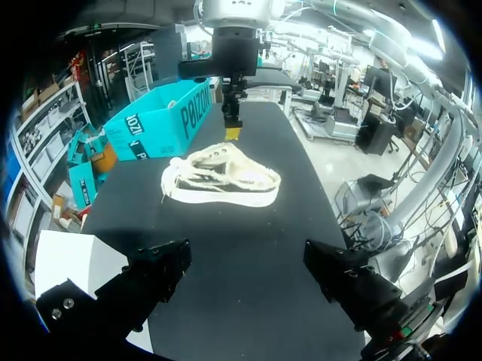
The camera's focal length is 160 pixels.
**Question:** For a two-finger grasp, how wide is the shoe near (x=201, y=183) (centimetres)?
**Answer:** roughly 11.8 centimetres

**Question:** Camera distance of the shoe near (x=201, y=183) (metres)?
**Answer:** roughly 0.292 metres

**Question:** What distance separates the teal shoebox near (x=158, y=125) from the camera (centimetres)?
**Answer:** roughly 35.9 centimetres

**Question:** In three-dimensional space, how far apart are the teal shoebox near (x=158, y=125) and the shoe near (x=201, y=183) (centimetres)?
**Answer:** roughly 22.2 centimetres

